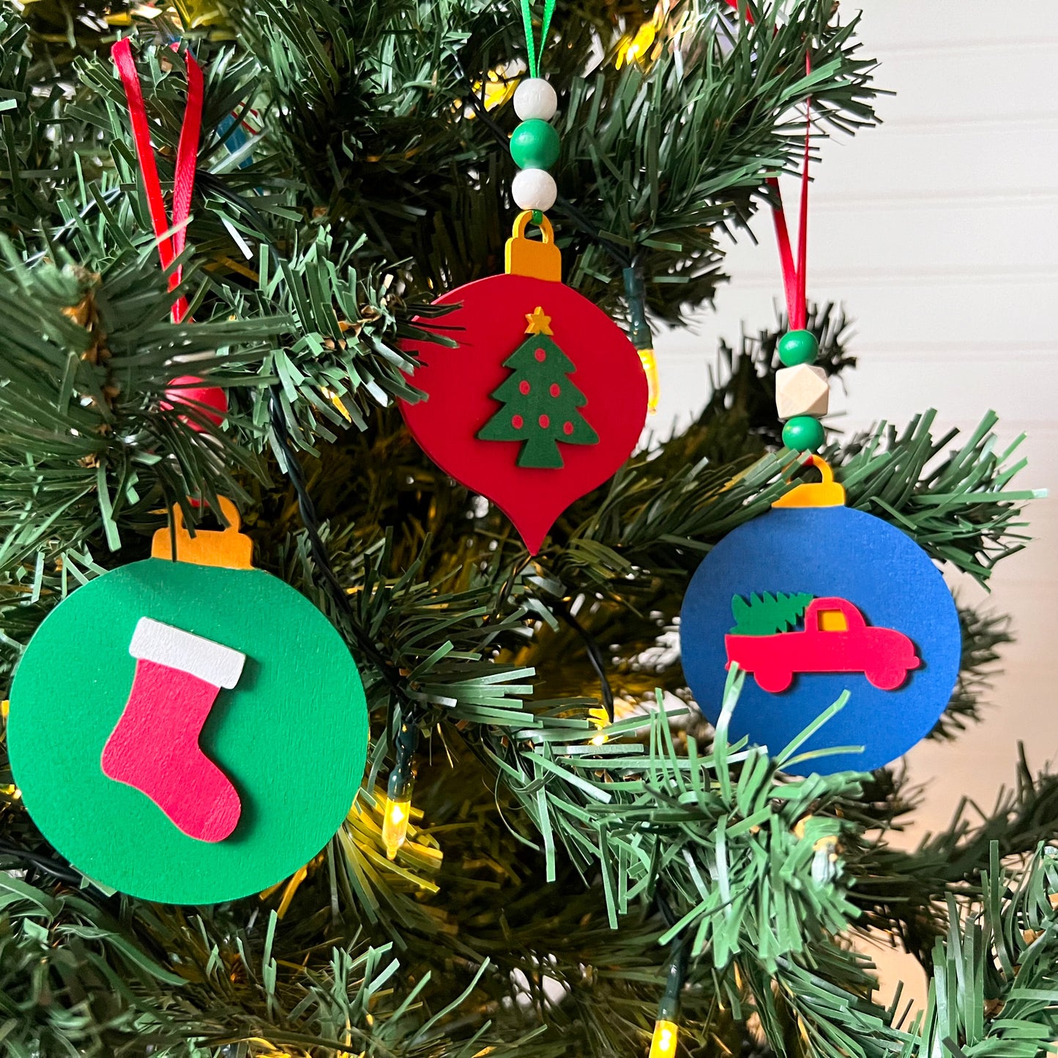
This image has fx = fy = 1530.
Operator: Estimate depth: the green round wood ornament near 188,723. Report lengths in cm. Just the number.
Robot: 35.3
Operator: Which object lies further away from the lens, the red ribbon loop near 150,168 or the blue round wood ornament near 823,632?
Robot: blue round wood ornament
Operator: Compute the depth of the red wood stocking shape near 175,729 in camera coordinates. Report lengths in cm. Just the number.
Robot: 35.2
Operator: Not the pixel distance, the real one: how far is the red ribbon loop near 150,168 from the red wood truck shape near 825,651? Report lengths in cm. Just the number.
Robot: 22.4
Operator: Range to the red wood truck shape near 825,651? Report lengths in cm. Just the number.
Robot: 43.5
